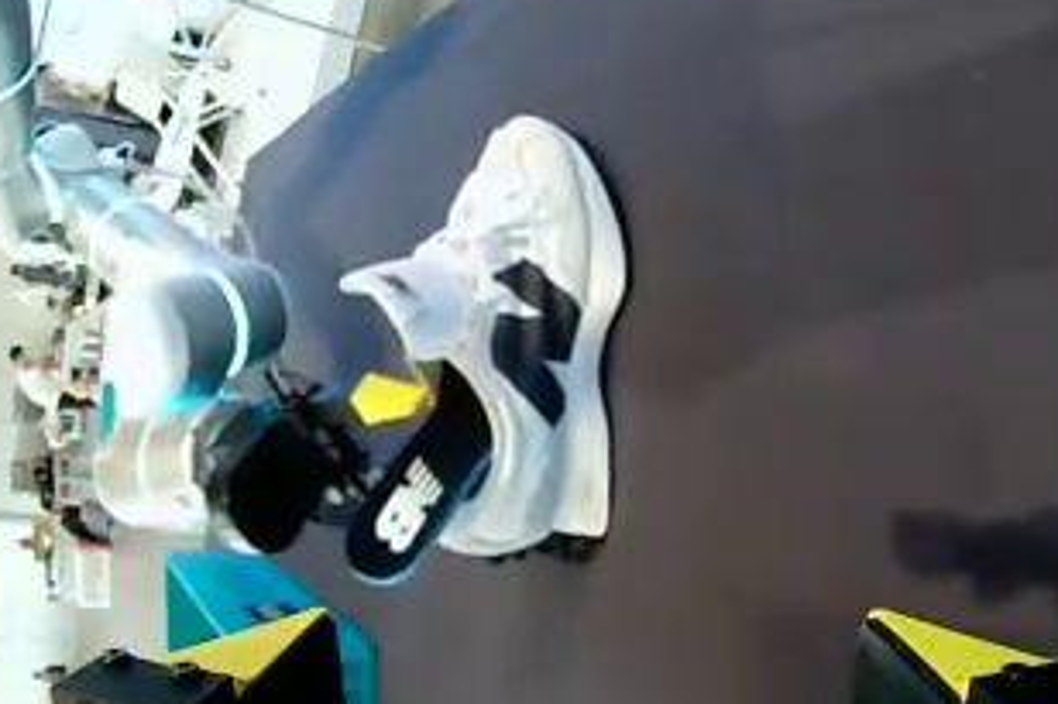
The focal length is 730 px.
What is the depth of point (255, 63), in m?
3.596
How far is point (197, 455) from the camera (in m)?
0.457
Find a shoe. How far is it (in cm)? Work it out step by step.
Pixel: (506, 297)
Edge pixels: (457, 193), (592, 538)
Span in pixels = √((592 − 457)² + (538 − 193)²) = 370 px
Physical span ≈ 23.2 cm
Depth = focal length × physical span / span in pixels = 730 × 23.2 / 370 = 45.8 cm
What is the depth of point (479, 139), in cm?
60.9
